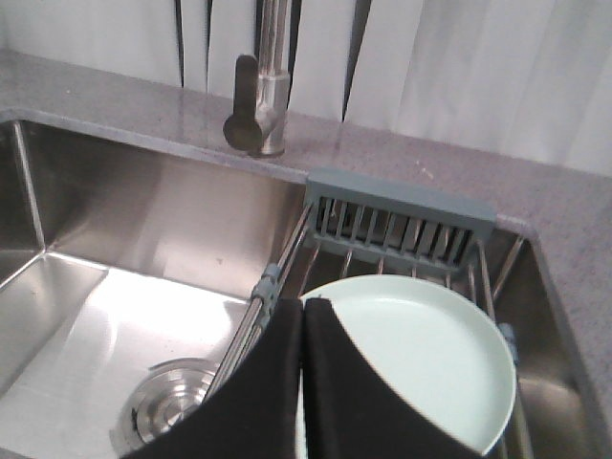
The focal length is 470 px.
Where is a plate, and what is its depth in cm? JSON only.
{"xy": [438, 351], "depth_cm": 35.8}
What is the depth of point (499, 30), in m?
0.54
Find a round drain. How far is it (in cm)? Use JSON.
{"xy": [175, 387], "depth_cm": 51.1}
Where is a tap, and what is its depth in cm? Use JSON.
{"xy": [253, 129], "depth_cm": 46.6}
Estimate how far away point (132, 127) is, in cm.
55.6
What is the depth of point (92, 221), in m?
0.61
